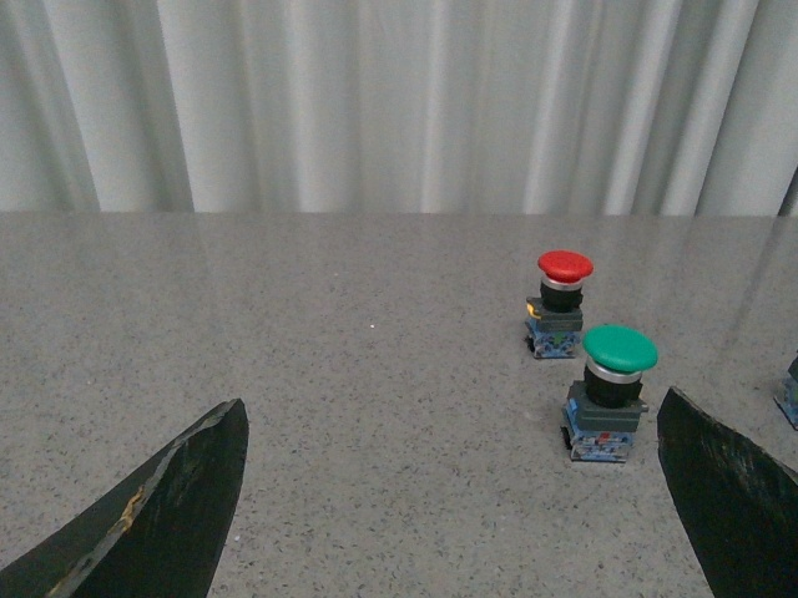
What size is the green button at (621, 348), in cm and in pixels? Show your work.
Real size ≈ 3.5 cm
Endpoints: (585, 348), (656, 348)
Size in the image = 656 − 585 = 71 px
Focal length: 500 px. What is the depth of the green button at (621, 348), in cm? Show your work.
Depth = focal length × real size ÷ size in the image = 500 × 3.5 ÷ 71 = 24.6 cm
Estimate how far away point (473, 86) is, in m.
0.60
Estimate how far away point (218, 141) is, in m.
0.63
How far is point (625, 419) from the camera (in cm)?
26.7
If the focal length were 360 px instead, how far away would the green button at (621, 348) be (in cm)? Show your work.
Depth = focal length × real size ÷ size in the image = 360 × 3.5 ÷ 71 = 17.7 cm
